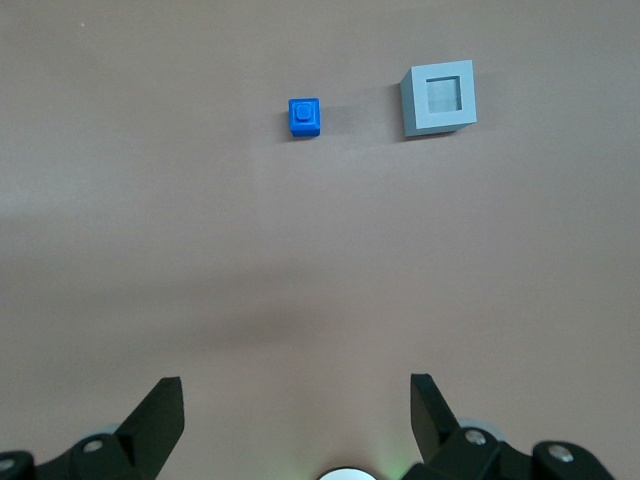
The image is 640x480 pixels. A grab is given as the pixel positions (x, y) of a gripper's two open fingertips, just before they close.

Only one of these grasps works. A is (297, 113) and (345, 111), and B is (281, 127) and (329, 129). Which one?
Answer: B

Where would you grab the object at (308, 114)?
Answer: [[283, 118], [325, 117]]

